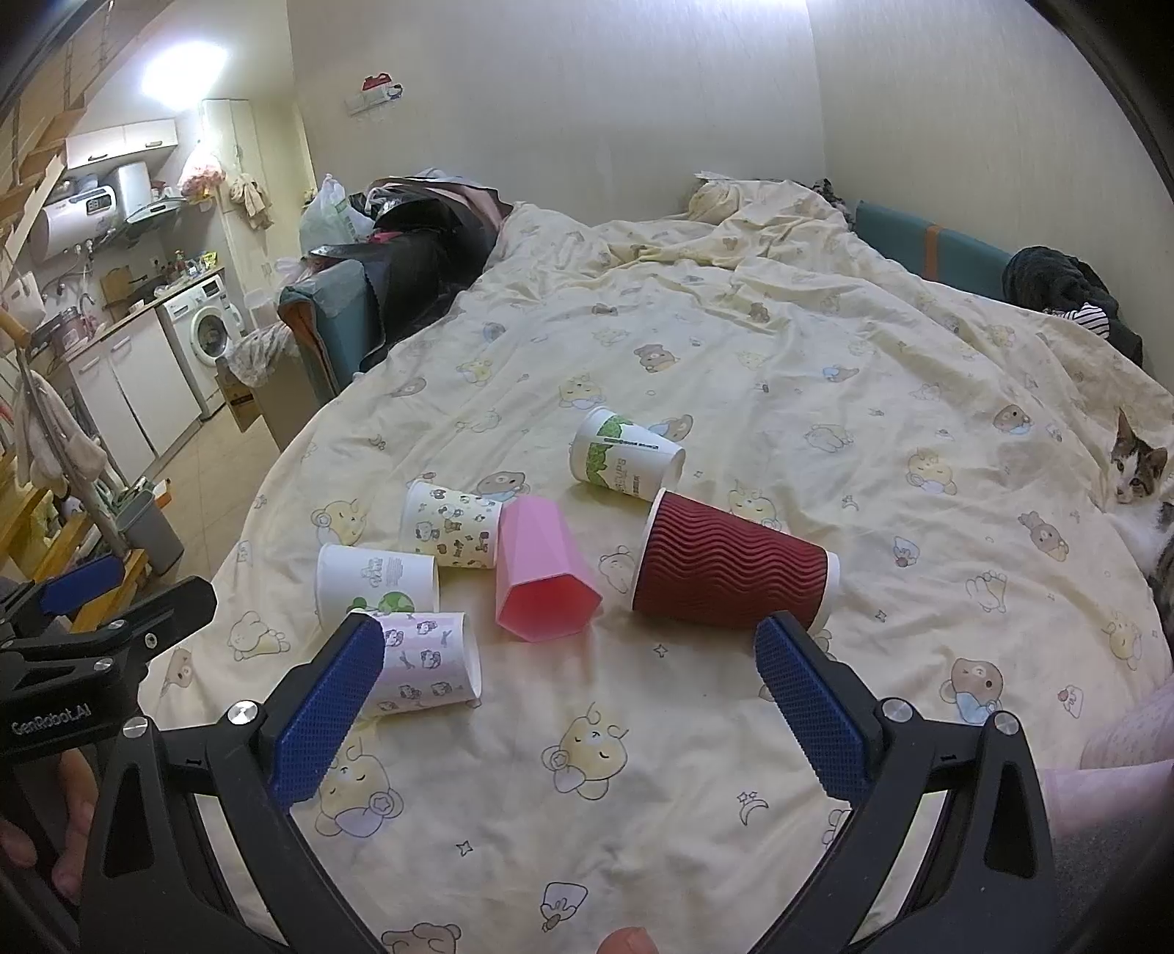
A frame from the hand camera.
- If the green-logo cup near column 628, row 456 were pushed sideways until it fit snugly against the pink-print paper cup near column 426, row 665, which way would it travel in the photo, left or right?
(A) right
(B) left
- B
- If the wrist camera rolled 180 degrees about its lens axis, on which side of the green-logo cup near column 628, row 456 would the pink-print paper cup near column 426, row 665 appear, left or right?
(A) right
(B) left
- A
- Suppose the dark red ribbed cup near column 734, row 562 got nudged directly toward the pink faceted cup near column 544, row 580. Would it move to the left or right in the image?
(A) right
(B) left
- B
